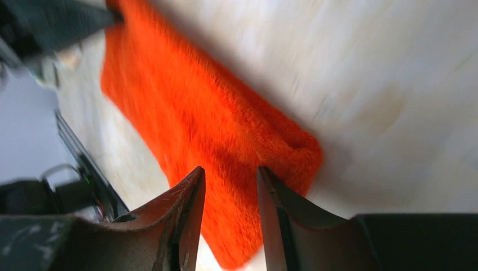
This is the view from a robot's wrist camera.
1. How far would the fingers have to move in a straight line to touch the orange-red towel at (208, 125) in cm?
4.0
